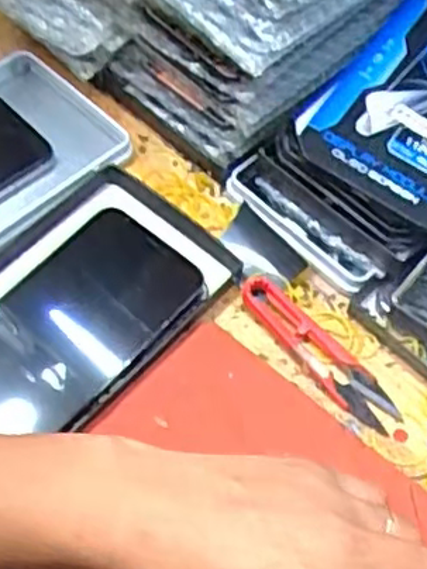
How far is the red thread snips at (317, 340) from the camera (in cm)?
44.5
